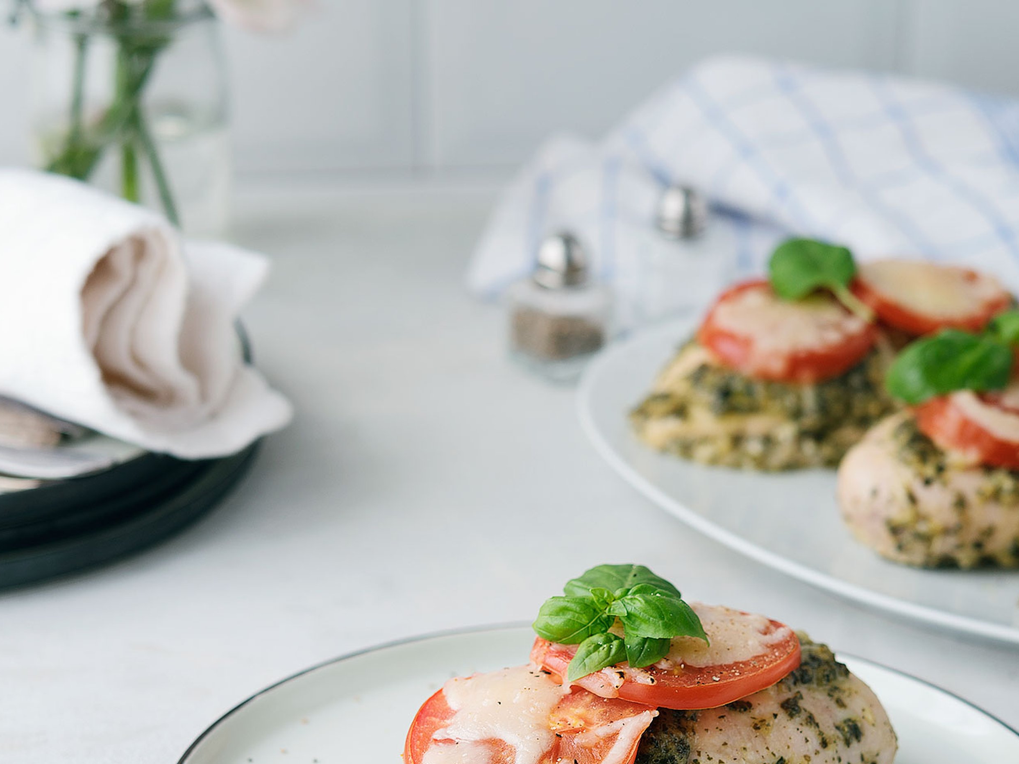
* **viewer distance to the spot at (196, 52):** 115.2 cm
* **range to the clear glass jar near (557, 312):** 111.8 cm
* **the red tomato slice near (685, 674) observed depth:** 67.3 cm
